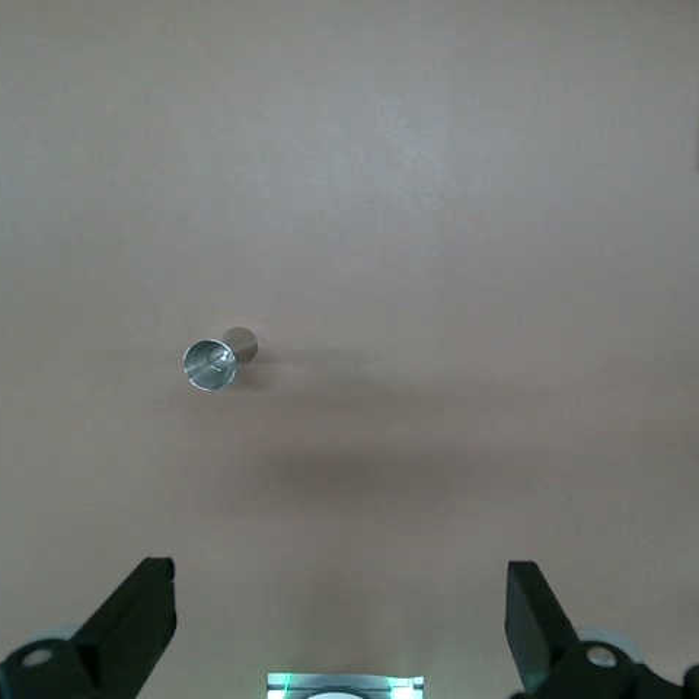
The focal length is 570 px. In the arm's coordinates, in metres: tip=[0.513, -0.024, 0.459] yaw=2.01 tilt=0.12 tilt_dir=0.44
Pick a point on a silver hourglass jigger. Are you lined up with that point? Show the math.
Silver hourglass jigger: at (210, 360)
Where the gripper would land: (370, 322)
Offset right in the image ≈ -0.149 m
Offset up in the image ≈ -0.018 m
Image right, in the arm's axes = (cos(yaw), sin(yaw)) = (cos(2.01), sin(2.01)) = (-0.425, 0.905)
Image up, in the arm's axes = (-sin(yaw), cos(yaw)) = (-0.905, -0.425)
Move = offset right * image right + offset up * image up = -0.149 * (-0.425, 0.905) + (-0.018) * (-0.905, -0.425) = (0.080, -0.127) m
Target = tip + move = (0.513, -0.024) + (0.080, -0.127) = (0.593, -0.151) m
Distance to move = sqrt(0.080^2 + (-0.127)^2) = 0.150 m
Lined up (within 0.02 m)? 0.150 >= 0.02, so no
